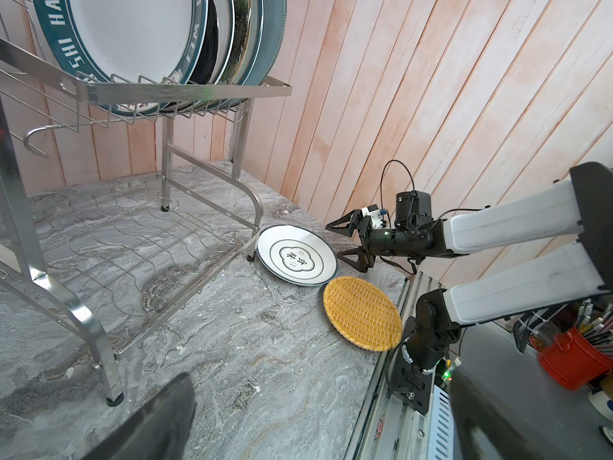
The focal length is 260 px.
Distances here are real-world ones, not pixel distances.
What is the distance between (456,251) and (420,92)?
42.9cm

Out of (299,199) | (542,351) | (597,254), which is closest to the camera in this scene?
(597,254)

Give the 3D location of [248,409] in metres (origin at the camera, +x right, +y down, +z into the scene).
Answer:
(-0.078, 0.226, 0.346)

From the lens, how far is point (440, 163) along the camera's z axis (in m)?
0.667

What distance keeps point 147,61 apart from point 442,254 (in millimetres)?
469

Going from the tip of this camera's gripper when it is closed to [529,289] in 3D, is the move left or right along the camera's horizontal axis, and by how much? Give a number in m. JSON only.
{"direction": "right", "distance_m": 0.281}

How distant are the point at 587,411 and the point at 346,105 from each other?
898 mm

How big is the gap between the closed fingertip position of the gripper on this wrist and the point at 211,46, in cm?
28.2

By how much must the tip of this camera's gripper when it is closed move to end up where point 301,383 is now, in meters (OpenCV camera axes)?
(-0.012, 0.170, 0.302)

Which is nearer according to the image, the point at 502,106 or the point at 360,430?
the point at 360,430

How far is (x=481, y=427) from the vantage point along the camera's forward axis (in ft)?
0.231

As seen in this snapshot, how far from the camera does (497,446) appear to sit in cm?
6.5

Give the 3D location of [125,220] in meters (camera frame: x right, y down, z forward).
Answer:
(-0.366, -0.017, 0.547)

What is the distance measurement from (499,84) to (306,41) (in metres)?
0.506

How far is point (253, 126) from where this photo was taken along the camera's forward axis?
36.09 inches

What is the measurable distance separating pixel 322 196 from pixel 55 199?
64.0 centimetres

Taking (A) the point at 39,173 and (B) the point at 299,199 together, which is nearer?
(A) the point at 39,173

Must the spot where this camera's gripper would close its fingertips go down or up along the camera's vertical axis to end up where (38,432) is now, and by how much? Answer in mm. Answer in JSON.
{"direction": "down", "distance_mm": 142}

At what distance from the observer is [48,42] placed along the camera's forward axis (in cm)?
28.5

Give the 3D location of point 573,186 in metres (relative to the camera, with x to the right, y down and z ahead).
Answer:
(0.300, -0.045, 0.273)

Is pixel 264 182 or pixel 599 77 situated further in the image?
pixel 264 182

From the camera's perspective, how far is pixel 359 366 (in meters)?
0.449

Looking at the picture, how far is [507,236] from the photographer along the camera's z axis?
342 mm

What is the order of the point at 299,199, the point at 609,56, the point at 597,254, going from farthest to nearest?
the point at 299,199, the point at 609,56, the point at 597,254

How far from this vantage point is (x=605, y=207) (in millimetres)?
244

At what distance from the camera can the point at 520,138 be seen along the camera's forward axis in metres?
0.569

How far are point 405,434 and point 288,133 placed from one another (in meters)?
0.788
